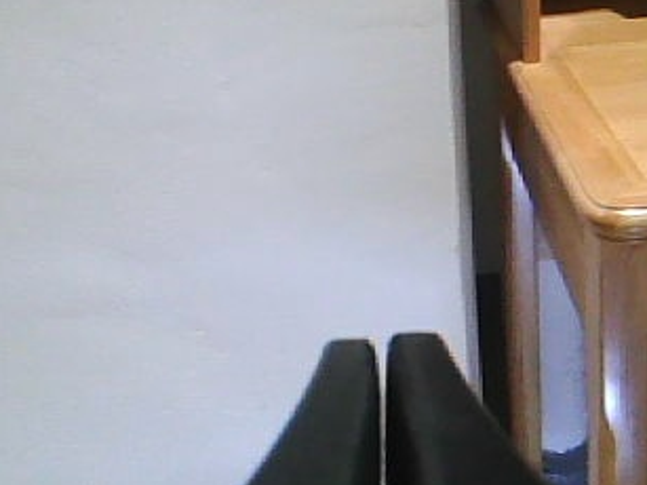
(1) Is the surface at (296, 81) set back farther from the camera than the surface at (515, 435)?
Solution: no
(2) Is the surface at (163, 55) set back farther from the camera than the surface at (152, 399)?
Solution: no
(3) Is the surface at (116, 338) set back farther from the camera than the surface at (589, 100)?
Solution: yes
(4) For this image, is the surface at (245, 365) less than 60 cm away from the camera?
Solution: no
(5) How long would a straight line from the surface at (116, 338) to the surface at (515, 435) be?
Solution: It comes to 54.9 cm.
